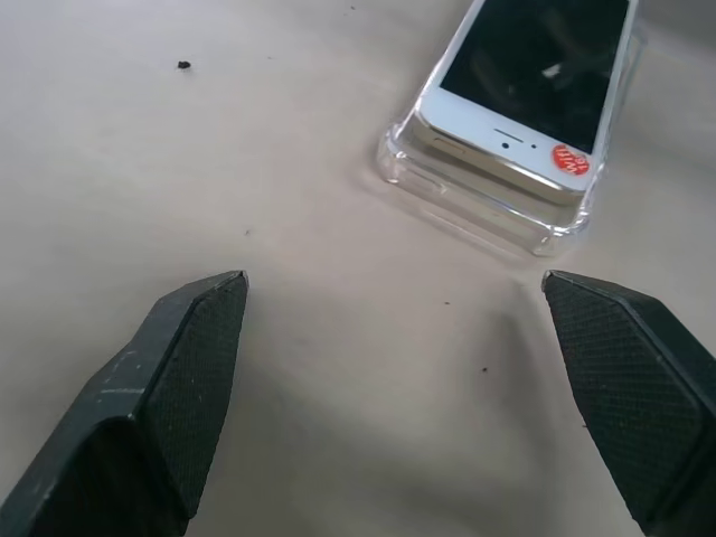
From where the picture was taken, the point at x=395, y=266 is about 11.5 cm away.
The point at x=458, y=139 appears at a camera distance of 11.6 cm.
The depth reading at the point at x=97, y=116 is 12.1 cm.
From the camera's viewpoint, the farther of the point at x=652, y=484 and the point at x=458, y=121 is the point at x=458, y=121.
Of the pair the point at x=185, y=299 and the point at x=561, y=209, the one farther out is the point at x=561, y=209.
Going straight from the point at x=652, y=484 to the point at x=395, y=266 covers 6.9 cm.
